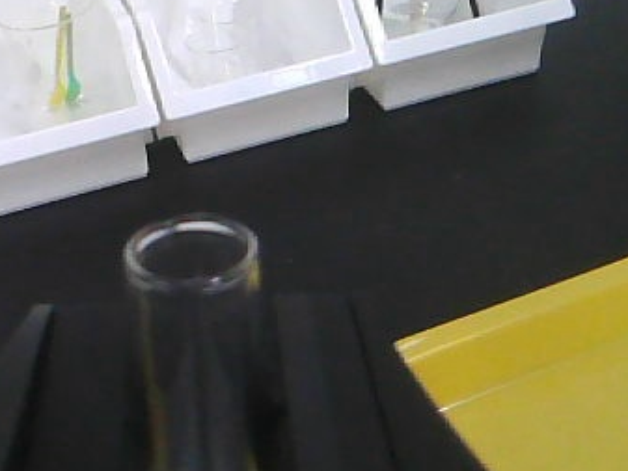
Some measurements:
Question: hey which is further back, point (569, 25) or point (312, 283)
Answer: Point (569, 25).

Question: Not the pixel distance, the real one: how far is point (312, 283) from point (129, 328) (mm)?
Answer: Approximately 462mm.

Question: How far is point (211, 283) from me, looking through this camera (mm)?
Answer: Approximately 99mm.

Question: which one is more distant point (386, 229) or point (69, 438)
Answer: Point (386, 229).

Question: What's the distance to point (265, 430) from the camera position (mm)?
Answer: Approximately 98mm.

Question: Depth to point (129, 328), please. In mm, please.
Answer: Approximately 100mm.

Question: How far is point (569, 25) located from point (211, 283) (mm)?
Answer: Approximately 764mm.

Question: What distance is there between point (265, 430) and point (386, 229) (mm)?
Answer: Approximately 505mm.

